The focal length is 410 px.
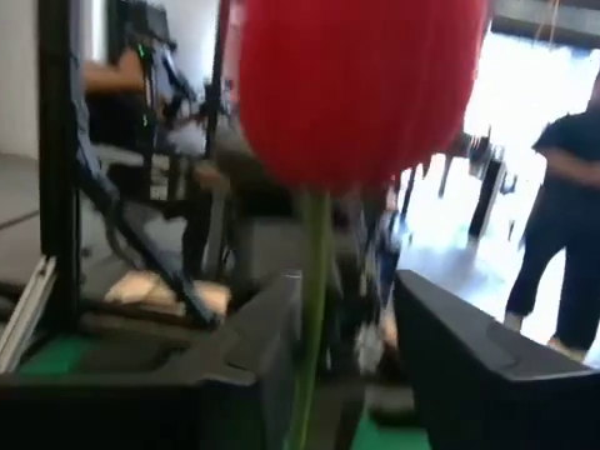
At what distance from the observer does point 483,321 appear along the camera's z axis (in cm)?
7.4

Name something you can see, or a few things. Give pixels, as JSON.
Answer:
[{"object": "person", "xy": [581, 188]}]

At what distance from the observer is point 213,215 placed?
5.284ft

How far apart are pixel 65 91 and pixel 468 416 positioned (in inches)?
20.63

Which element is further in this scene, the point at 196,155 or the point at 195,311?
the point at 196,155

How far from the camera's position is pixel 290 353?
0.08 meters

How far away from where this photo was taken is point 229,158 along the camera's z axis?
22.6cm

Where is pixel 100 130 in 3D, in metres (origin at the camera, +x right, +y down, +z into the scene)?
(-0.897, -0.427, 1.860)

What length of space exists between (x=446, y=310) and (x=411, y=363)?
0.062ft

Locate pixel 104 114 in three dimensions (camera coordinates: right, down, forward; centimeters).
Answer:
(-85.9, -48.8, 181.3)

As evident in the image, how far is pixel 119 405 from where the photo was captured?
0.112 ft

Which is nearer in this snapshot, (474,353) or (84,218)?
(474,353)

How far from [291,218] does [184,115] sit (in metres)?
1.62

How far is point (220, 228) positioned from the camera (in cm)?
162.1

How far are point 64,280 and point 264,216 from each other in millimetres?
410

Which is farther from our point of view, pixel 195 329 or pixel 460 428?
pixel 195 329

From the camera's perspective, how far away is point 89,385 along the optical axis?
3.4cm

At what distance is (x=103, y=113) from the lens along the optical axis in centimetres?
181.9
